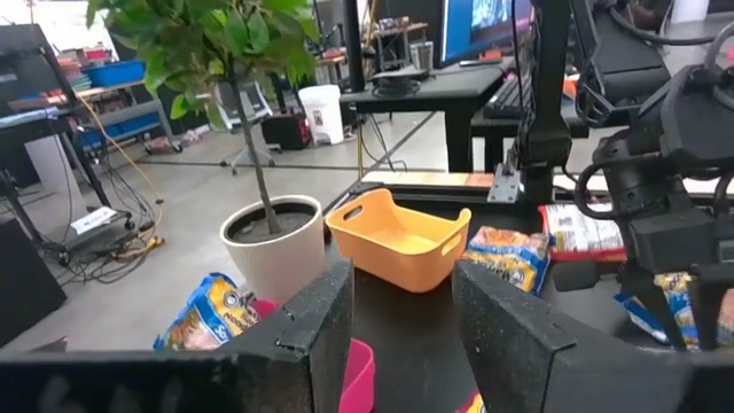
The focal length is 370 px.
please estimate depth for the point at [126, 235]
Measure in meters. 2.743
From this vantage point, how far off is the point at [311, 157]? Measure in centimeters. 385.9
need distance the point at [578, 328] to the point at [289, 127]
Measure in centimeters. 420.7
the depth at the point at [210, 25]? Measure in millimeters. 354
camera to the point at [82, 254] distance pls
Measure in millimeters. 2630
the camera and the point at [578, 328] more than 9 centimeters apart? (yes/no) no
